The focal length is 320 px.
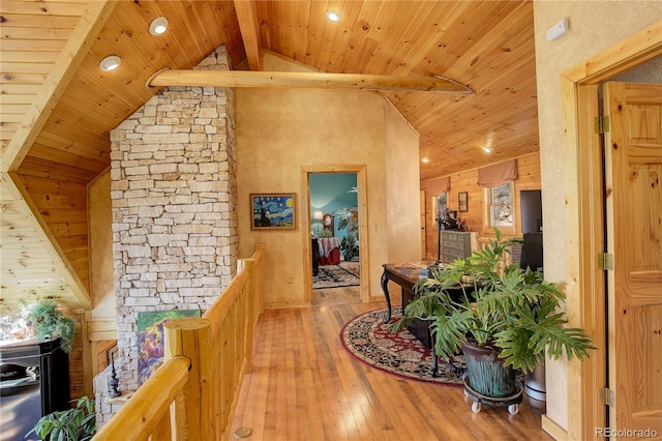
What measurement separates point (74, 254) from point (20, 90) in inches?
92.7

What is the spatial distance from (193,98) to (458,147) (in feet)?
14.1

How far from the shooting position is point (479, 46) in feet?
9.75

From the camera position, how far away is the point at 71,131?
336 cm

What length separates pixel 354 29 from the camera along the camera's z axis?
3.45m

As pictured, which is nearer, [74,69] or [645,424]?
[645,424]

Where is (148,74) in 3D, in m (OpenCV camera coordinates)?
(-1.96, -1.57, 3.41)

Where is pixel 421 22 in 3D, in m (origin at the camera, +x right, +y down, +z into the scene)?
(0.84, -1.83, 2.93)

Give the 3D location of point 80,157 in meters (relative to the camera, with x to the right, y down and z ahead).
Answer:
(-3.05, -0.76, 3.87)

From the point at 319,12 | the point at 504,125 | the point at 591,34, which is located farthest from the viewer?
the point at 504,125

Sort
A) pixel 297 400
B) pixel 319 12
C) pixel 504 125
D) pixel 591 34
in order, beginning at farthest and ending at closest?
pixel 504 125, pixel 319 12, pixel 297 400, pixel 591 34

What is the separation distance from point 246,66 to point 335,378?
4.49m

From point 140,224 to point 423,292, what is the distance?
344 centimetres

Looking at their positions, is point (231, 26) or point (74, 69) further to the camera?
point (231, 26)

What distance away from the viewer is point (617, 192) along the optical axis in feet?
5.42

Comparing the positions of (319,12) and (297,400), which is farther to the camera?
(319,12)

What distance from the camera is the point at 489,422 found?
6.56 ft

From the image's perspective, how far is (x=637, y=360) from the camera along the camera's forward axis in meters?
1.68

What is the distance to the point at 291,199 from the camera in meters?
4.71

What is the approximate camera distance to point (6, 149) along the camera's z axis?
114 inches

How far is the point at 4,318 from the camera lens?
4285 mm

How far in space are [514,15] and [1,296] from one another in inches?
264

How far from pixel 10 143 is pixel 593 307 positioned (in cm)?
457
